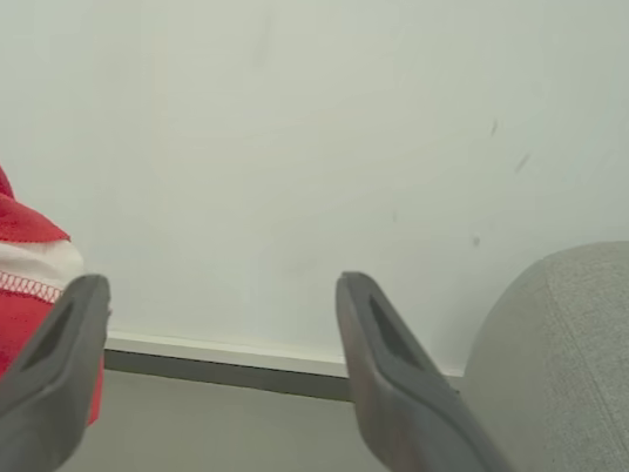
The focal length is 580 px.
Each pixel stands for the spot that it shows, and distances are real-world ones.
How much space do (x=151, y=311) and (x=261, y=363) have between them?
0.164 metres

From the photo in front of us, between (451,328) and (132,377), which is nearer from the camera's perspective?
(451,328)

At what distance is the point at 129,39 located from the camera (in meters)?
0.612

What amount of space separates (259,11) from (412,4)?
0.485 ft

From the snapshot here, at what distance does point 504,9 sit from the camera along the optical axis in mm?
562

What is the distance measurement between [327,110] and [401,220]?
14.6 centimetres

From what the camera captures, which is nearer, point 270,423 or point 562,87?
point 562,87

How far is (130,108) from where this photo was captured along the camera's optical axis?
0.643 meters

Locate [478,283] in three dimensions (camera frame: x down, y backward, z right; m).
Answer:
(0.055, -0.677, 0.184)

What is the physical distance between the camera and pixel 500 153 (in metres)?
0.615

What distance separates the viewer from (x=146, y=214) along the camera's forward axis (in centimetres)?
69.5

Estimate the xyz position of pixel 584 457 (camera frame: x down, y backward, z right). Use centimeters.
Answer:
(12.6, -33.2, 15.2)

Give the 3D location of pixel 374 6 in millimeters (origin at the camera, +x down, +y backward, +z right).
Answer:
(-219, -573, 56)

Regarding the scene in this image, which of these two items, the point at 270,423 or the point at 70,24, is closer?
the point at 70,24

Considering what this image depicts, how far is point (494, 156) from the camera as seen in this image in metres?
0.617

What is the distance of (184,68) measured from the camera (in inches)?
24.30

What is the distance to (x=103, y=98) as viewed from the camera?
64.1 cm

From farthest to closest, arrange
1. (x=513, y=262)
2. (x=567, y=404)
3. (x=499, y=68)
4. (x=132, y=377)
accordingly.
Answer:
(x=132, y=377), (x=513, y=262), (x=499, y=68), (x=567, y=404)

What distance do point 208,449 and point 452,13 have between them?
558 millimetres

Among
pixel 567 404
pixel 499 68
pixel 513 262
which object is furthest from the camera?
pixel 513 262

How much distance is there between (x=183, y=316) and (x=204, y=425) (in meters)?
0.148

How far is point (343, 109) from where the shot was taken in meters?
0.616

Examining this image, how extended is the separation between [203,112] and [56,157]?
0.203 metres
